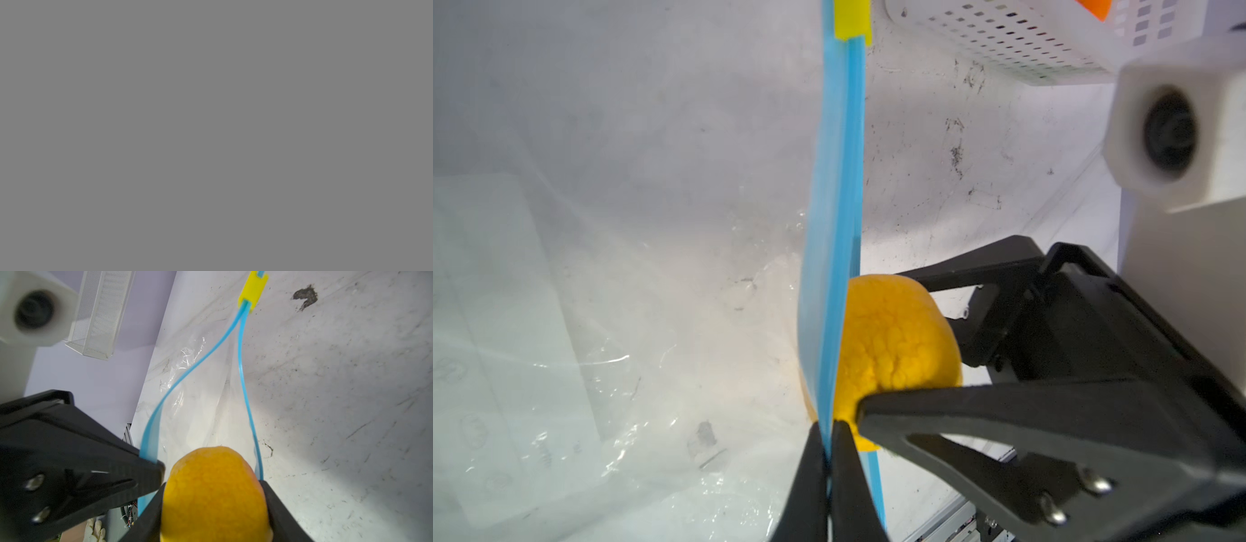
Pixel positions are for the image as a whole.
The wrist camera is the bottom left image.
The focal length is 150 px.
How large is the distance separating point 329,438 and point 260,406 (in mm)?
74

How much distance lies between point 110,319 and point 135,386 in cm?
27.2

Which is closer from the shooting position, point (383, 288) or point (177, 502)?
point (177, 502)

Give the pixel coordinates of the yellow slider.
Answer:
(253, 292)

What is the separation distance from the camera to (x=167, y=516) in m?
0.066

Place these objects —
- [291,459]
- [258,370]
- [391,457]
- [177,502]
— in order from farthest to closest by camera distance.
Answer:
1. [258,370]
2. [291,459]
3. [391,457]
4. [177,502]

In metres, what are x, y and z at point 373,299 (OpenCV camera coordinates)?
(0.134, -0.080, 0.126)

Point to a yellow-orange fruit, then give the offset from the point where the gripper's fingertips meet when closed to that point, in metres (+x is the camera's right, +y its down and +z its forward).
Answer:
(215, 494), offset (0.002, -0.013, -0.028)

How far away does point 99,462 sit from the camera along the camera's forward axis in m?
0.085

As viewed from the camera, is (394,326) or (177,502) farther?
(394,326)

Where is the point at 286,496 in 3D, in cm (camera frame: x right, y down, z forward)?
(7.0, 8.6, 14.8)

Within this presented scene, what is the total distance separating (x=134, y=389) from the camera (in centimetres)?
64.0

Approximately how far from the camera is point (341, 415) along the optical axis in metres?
0.128

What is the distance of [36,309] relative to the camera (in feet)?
0.235

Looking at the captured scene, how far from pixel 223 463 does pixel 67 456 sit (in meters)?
0.081

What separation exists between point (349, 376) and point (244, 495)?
0.133 m

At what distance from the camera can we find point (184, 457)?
82 mm

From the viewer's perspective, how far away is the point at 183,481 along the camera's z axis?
70 mm

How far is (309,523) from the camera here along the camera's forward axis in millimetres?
130
